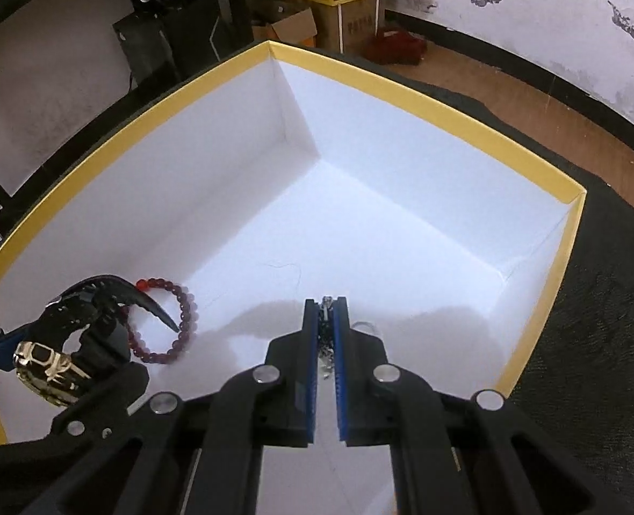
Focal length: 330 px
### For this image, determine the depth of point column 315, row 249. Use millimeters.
243 millimeters

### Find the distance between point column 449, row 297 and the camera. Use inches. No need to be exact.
9 inches

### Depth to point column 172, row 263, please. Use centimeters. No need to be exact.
24 centimeters

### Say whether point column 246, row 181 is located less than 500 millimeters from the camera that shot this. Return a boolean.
true

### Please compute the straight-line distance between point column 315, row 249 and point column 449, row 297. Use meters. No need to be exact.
0.10 meters

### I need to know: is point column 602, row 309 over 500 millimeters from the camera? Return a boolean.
false

